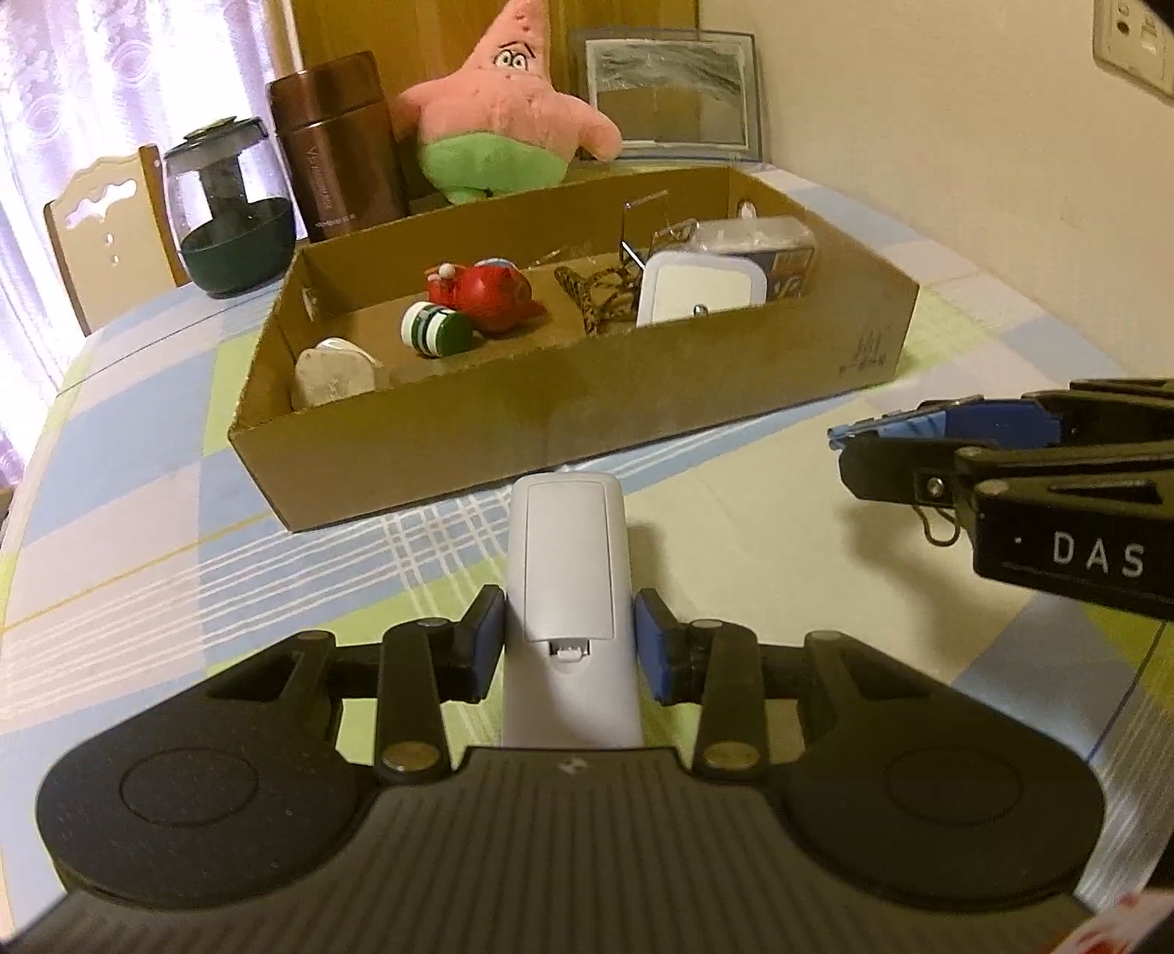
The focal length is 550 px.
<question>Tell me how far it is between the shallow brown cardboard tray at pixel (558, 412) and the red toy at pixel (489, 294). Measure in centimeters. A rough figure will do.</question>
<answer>12 cm</answer>
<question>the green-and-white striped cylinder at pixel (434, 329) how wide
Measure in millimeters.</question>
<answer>32 mm</answer>
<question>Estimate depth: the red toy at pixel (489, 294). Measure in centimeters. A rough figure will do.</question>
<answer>30 cm</answer>
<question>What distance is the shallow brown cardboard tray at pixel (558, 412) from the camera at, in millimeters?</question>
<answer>225 mm</answer>
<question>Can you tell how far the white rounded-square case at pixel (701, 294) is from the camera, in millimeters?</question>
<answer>260 mm</answer>
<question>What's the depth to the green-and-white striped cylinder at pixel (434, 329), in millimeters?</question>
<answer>296 mm</answer>
